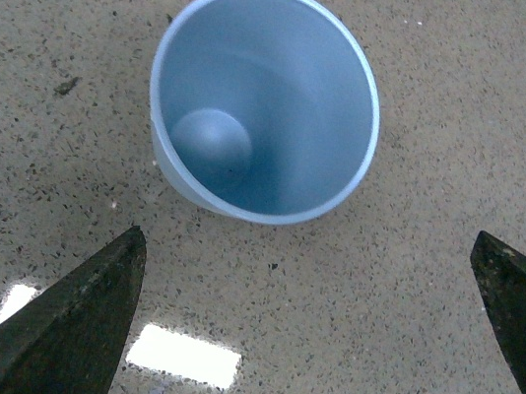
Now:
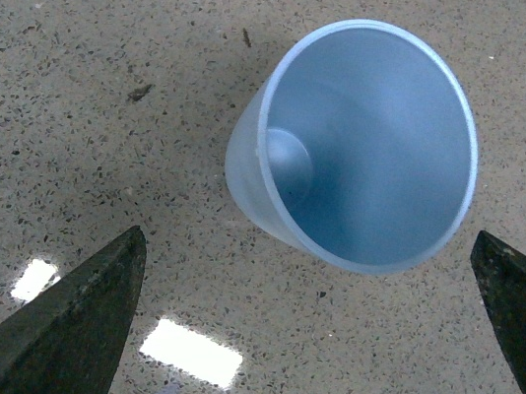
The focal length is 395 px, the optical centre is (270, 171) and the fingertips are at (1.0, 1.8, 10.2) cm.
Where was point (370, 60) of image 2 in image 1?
[269, 24]
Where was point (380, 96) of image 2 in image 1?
[290, 59]
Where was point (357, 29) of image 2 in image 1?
out of view
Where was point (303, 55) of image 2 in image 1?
[197, 25]
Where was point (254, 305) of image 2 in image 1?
[206, 284]
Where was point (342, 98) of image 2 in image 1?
[258, 67]
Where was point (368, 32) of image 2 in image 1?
out of view
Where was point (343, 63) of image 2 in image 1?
[242, 30]
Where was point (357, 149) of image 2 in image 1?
[282, 116]
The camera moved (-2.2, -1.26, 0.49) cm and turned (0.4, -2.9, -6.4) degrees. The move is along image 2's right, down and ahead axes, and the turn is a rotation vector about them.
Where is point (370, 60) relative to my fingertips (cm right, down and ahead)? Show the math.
Match in image 1: (269, 24)
Lens distortion: small
Without the rotation = (269, 24) rotated by (-0.4, 2.9, 6.4) degrees = (305, 29)
Parallax in x = 305 - 370 = -65 px
Pixels from centre = 305 - 270 = 35 px
Depth = (focal length * move right - pixels from centre * move ahead) / parallax = (395 * (-2.2) - 35 * 0.49) / (-65) = (-869 - 17.15) / (-65) = -886.15 / (-65) = 13.6 cm
Right of the camera = (x - centre x) * depth / focal length = (370 - 270) * 13.6 / 395 = 3.4 cm
Down from the camera = (y - centre y) * depth / focal length = (60 - 171) * 13.6 / 395 = -3.8 cm
From the fingertips = (right, down, depth) - fingertips = (3.4, -3.8, 13.6) - (1.0, 1.8, 10.2) = (2.4, -5.6, 3.4) cm
Would the fingertips close on that exact spot? no
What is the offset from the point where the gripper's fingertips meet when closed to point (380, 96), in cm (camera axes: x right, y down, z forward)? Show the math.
Match in image 1: (290, 59)
Lens distortion: small
Without the rotation = (290, 59) rotated by (-0.4, 2.9, 6.4) degrees = (322, 66)
Parallax in x = 322 - 380 = -58 px
Pixels from centre = 322 - 270 = 52 px
Depth = (focal length * move right - pixels from centre * move ahead) / parallax = (395 * (-2.2) - 52 * 0.49) / (-58) = (-869 - 25.48) / (-58) = -894.48 / (-58) = 15.4 cm
Right of the camera = (x - centre x) * depth / focal length = (380 - 270) * 15.4 / 395 = 4.3 cm
Down from the camera = (y - centre y) * depth / focal length = (96 - 171) * 15.4 / 395 = -2.9 cm
From the fingertips = (right, down, depth) - fingertips = (4.3, -2.9, 15.4) - (1.0, 1.8, 10.2) = (3.3, -4.7, 5.2) cm
Would the fingertips close on that exact spot? no
